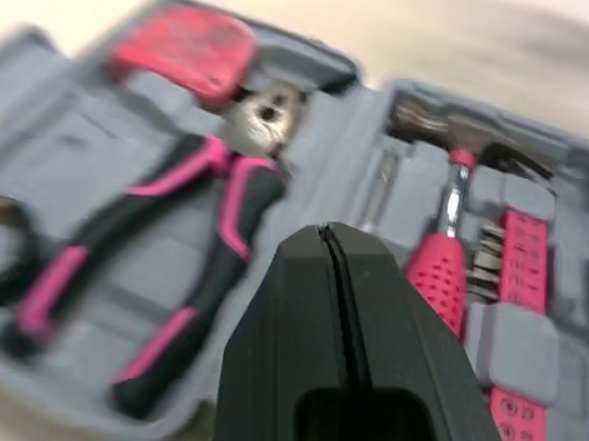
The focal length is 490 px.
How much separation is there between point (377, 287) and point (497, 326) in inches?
4.21

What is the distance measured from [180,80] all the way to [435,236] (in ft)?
0.418

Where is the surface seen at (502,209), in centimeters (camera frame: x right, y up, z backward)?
(8.2, 0.5, -19.5)

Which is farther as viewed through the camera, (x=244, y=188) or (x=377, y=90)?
(x=377, y=90)

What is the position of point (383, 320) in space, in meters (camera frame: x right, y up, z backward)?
(0.011, -0.013, -0.066)

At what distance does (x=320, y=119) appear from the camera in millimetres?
215

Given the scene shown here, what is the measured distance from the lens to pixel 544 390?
0.479 feet

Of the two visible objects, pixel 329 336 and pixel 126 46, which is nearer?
pixel 329 336

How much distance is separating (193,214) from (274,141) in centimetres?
4.8

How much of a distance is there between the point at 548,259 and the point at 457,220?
3.8 cm

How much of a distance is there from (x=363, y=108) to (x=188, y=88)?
8.0cm

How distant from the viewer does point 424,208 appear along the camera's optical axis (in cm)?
19.0

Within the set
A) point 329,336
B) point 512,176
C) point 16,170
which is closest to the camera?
point 329,336

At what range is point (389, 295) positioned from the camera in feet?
0.229

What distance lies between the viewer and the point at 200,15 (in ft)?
0.797

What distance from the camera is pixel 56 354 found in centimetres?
13.5

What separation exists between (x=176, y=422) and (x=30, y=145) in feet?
0.392

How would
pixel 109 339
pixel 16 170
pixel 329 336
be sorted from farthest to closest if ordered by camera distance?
pixel 16 170 > pixel 109 339 > pixel 329 336

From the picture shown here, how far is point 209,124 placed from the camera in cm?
20.1

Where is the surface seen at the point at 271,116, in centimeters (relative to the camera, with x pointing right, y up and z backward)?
(-1.1, 4.6, -21.5)

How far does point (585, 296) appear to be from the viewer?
0.587 ft

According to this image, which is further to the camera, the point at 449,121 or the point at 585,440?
the point at 449,121

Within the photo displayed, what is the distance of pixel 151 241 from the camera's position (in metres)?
0.167
